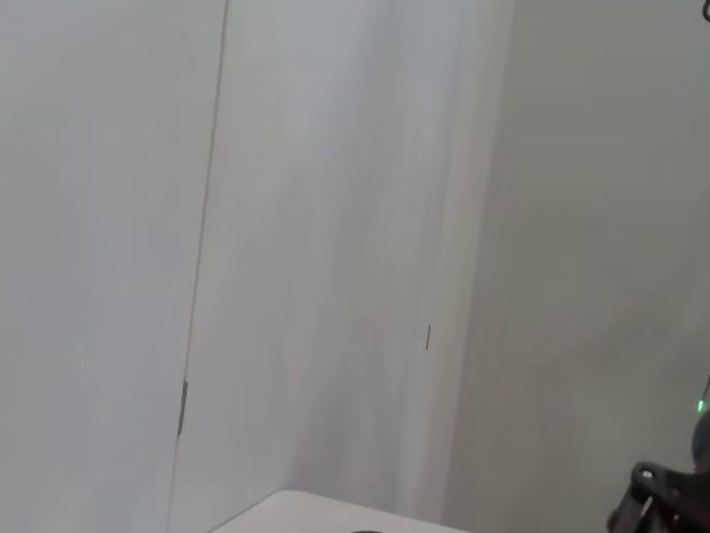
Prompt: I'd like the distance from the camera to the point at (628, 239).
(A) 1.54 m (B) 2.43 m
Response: (A) 1.54 m

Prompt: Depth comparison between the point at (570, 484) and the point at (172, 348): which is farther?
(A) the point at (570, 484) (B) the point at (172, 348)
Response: (A) the point at (570, 484)

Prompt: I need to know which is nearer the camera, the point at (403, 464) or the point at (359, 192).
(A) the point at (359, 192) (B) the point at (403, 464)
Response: (A) the point at (359, 192)

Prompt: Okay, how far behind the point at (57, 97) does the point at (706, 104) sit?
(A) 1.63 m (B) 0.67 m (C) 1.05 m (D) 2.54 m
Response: (C) 1.05 m

